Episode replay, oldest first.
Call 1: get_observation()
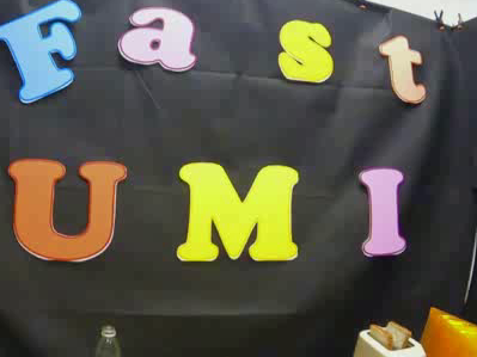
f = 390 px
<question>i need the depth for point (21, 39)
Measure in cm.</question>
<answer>88.5</answer>
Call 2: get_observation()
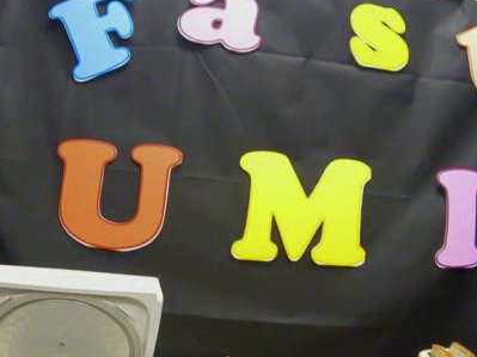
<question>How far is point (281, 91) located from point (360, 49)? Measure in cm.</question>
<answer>27.1</answer>
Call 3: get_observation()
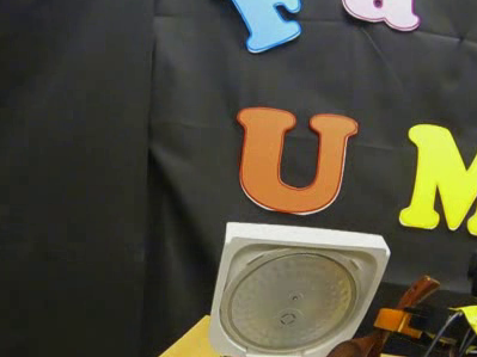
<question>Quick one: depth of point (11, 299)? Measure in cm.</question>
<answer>65.5</answer>
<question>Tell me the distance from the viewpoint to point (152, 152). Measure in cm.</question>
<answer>103.2</answer>
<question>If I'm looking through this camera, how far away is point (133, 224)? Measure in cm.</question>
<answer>97.4</answer>
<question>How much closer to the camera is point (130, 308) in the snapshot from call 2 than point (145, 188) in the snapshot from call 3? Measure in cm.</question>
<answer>62.7</answer>
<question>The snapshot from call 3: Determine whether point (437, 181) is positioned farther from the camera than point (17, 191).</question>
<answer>yep</answer>
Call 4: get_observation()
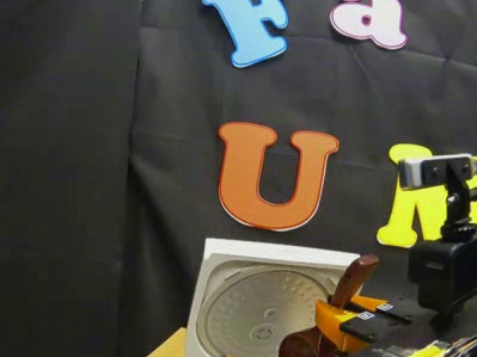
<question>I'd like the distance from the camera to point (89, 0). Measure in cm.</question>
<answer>81.8</answer>
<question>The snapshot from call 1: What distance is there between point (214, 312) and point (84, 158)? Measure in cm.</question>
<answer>56.1</answer>
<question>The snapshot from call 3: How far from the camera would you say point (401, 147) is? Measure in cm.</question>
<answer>89.9</answer>
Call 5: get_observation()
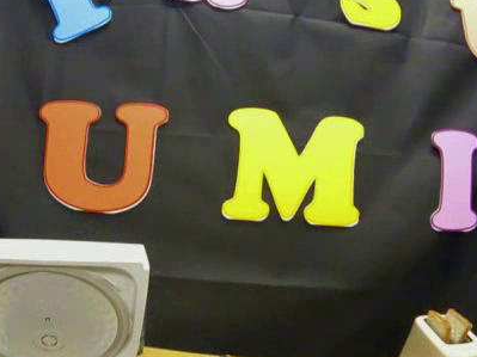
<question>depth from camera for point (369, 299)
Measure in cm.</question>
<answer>87.8</answer>
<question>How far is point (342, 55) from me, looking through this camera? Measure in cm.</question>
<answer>86.6</answer>
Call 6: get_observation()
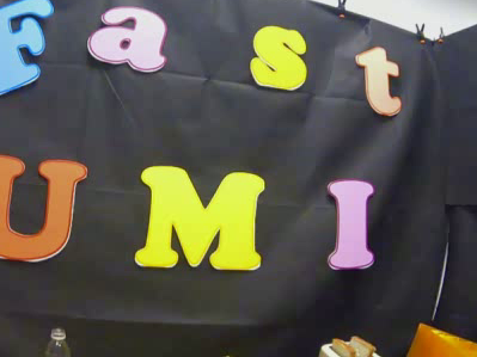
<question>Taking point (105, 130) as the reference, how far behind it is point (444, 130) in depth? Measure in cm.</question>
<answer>18.9</answer>
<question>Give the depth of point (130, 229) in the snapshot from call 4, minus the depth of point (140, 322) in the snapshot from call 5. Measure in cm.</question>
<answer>60.4</answer>
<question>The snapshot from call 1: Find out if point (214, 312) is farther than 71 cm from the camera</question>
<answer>yep</answer>
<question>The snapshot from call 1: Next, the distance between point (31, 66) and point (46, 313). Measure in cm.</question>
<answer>76.0</answer>
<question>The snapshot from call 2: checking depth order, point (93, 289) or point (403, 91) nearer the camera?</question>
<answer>point (93, 289)</answer>
